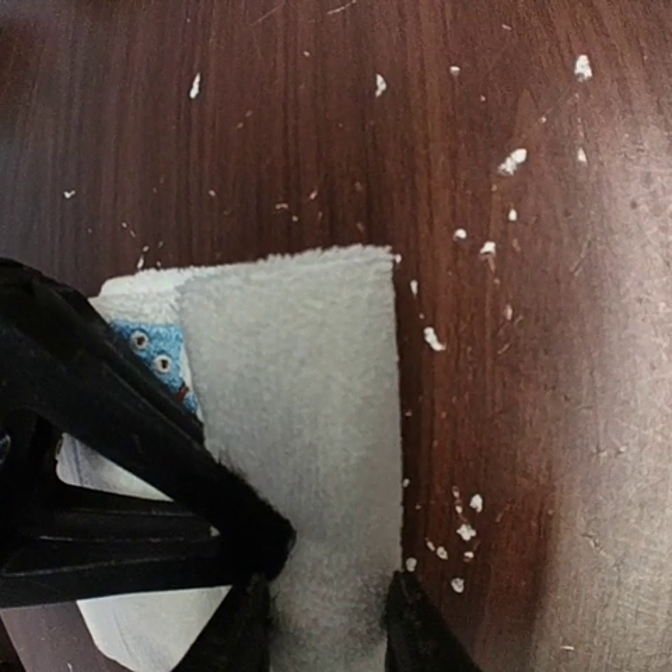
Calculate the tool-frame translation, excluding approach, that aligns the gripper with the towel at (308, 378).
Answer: 3 millimeters left and 48 millimeters up
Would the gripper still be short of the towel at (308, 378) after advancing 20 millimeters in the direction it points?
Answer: nope
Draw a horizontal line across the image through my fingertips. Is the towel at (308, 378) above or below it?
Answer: above
